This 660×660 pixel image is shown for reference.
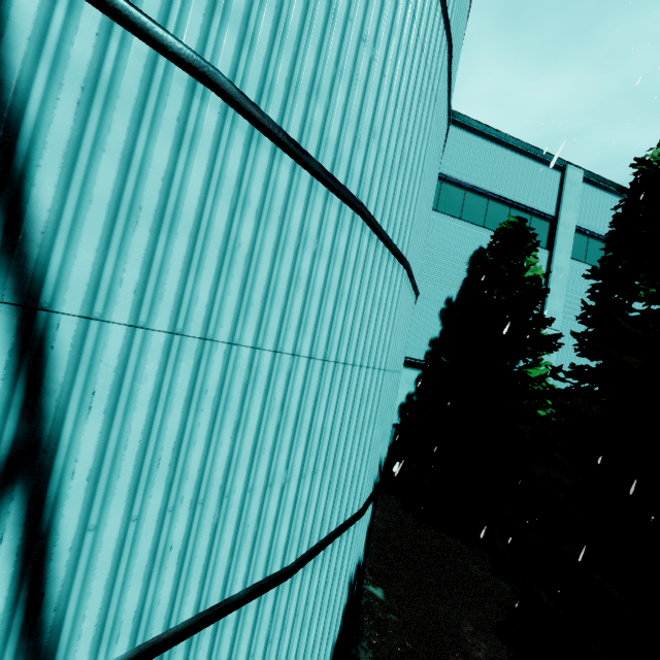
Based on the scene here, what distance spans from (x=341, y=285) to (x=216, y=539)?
2.04 m

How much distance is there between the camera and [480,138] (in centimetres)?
1377

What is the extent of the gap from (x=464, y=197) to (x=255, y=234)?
1391 cm

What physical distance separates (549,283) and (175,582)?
16.6 metres

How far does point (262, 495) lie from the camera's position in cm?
237

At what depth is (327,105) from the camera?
2441 mm

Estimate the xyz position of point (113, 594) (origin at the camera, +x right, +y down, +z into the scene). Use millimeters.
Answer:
(-1080, 1323, 1650)

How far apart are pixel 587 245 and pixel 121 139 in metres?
19.2

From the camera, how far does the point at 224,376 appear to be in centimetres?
201

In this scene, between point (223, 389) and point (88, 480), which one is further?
point (223, 389)

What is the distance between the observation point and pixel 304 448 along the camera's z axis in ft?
8.77

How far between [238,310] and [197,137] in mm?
950

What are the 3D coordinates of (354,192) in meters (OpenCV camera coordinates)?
(0.21, -1.17, 2.81)

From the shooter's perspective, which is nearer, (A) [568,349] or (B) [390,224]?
(B) [390,224]

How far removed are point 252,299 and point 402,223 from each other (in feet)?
8.05

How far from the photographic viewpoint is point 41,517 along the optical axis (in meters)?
1.42

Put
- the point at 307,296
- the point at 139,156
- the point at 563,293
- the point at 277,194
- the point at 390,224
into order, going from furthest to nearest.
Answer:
the point at 563,293 > the point at 390,224 > the point at 307,296 > the point at 277,194 > the point at 139,156

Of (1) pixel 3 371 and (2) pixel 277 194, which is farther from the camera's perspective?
(2) pixel 277 194

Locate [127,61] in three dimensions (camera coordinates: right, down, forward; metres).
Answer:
(-0.92, -1.22, 1.50)

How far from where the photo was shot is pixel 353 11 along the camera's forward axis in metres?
2.55

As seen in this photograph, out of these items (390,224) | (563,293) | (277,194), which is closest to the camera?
(277,194)

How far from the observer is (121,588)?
167cm

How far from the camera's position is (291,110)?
2.18 m
